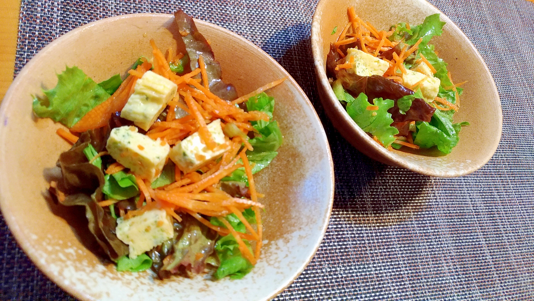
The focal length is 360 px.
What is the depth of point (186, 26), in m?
0.185
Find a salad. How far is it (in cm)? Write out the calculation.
Position in the image: (165, 160)
Opposite edges: (114, 76), (238, 278)
Size in the image = √((238 − 114)² + (278 − 76)²) = 237 px
Real size ≈ 11.0 cm
Distance from the camera = focal length × real size ÷ size in the image = 360 × 11.0 ÷ 237 = 16.7 cm
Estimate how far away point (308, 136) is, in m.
0.190
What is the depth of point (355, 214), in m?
0.233
